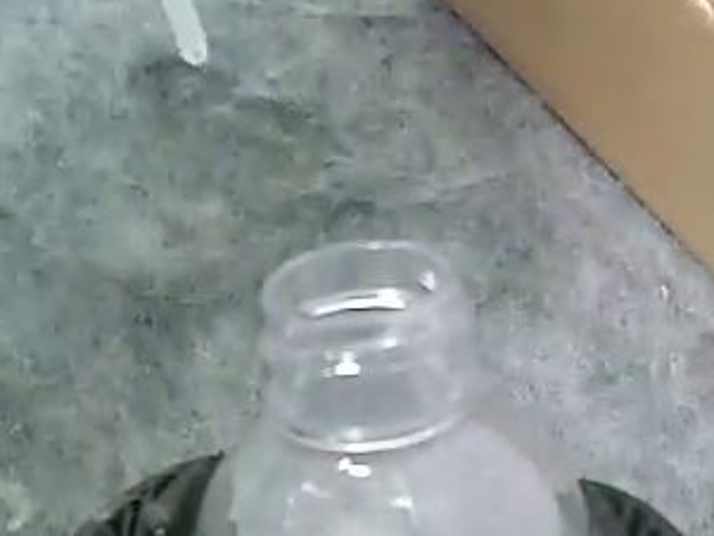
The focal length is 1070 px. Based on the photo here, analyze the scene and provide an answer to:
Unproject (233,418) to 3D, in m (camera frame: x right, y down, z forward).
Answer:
(-0.023, 0.028, 0.196)

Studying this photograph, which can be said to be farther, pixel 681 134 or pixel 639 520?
pixel 681 134

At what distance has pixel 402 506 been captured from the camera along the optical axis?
0.378 ft

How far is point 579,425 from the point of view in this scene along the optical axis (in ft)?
0.662

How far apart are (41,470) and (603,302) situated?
0.111 metres

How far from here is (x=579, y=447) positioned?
20.0 centimetres

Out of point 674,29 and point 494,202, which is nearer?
point 674,29

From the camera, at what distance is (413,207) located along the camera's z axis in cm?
21.8

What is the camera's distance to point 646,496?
0.198 m

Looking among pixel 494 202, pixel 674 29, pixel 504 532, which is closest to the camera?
pixel 504 532

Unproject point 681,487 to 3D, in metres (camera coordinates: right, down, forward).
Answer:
(0.062, 0.042, 0.199)

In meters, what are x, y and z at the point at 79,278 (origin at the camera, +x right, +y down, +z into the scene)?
(-0.052, 0.002, 0.205)

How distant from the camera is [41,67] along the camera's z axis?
0.226m

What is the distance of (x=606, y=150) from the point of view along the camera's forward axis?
22.5 cm

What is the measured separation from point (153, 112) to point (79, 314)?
1.83 inches

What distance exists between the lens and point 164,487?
4.96 inches

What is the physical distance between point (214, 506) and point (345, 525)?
16mm

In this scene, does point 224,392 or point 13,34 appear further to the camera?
point 13,34

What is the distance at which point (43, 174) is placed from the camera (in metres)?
0.215

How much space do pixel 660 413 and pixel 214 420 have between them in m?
0.086

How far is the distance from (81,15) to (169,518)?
0.144 meters

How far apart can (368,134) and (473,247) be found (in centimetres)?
3.3

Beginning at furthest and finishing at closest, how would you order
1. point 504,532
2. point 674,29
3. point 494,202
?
point 494,202
point 674,29
point 504,532
